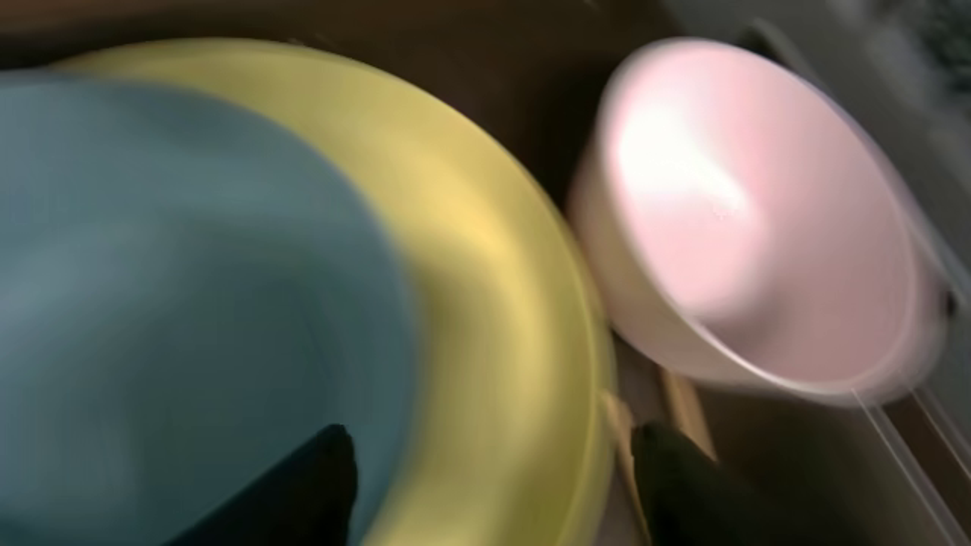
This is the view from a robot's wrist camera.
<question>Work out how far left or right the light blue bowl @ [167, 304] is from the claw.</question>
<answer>8.7 cm to the left or so.</answer>
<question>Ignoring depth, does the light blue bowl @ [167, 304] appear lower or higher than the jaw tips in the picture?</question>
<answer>In the picture, the light blue bowl @ [167, 304] appears higher than the jaw tips.</answer>
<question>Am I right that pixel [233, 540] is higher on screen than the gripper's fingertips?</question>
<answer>No.</answer>
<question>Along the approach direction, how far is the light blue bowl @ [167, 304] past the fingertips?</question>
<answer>4.5 cm.</answer>
